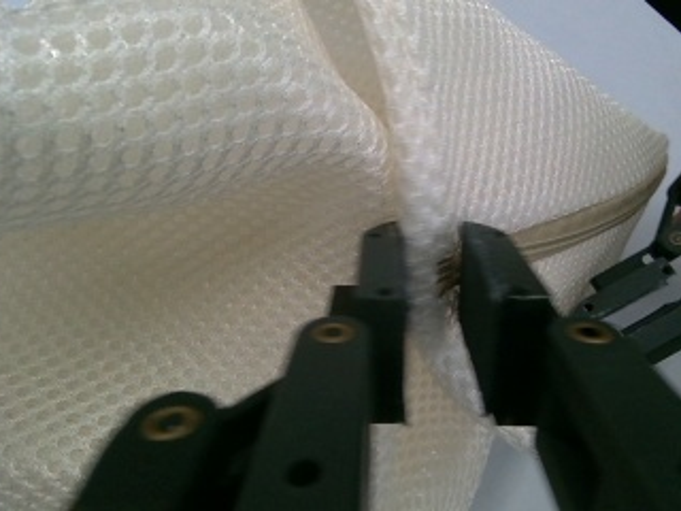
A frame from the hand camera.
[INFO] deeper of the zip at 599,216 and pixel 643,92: pixel 643,92
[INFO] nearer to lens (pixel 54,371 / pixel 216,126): pixel 216,126
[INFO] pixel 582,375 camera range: 5.9 cm
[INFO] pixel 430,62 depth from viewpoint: 13.3 cm
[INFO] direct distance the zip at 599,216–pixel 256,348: 12.5 cm
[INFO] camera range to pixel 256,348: 15.6 cm
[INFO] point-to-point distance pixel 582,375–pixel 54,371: 16.3 cm
